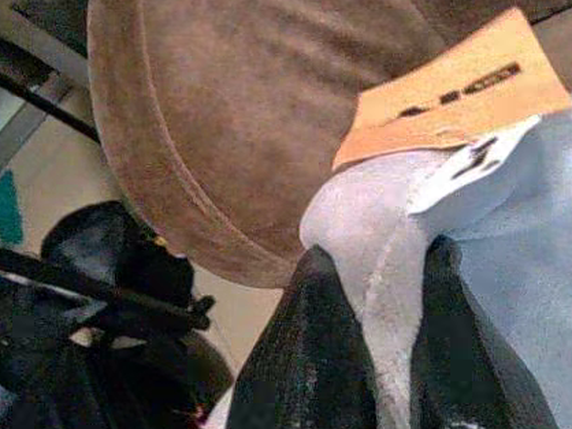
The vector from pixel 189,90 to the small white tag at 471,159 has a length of 38.7 centimeters.
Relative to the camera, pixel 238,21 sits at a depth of 45.4 centimeters.
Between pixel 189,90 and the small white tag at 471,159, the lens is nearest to the small white tag at 471,159.
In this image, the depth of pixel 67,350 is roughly 98.6 centimeters.
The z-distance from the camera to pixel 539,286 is 10.2 centimeters.
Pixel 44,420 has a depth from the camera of 96.7 centimeters.
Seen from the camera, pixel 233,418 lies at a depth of 6.6 centimeters.
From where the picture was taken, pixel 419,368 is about 6.5 centimeters away.
